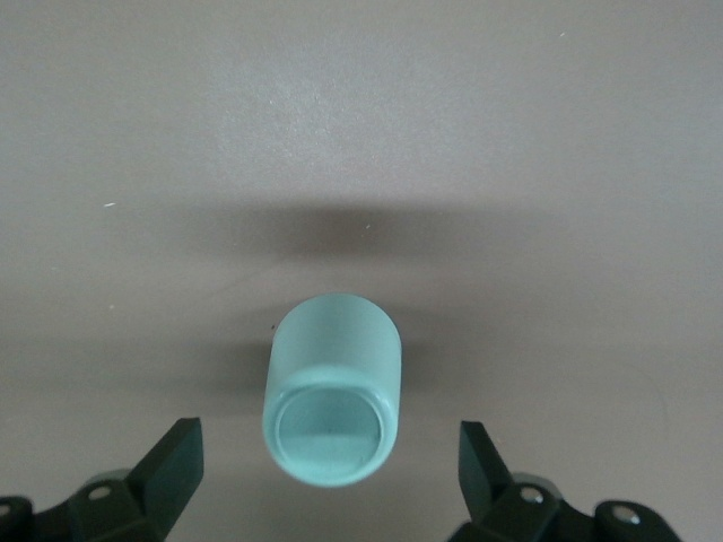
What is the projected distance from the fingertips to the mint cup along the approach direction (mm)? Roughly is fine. 18 millimetres
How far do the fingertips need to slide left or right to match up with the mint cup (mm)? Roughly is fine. 1 millimetre left
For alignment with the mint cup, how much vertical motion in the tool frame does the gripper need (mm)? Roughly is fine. 19 millimetres up
